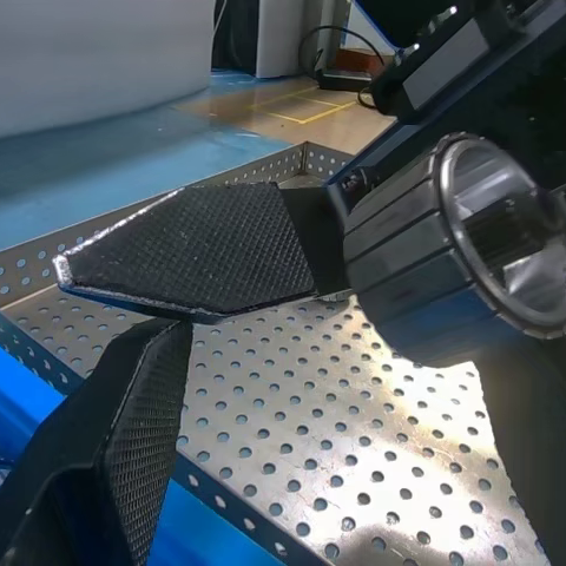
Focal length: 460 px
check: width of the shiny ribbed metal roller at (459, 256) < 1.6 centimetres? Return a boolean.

False

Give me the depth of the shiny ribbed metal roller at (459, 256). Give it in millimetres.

It's roughly 64 millimetres from the lens.

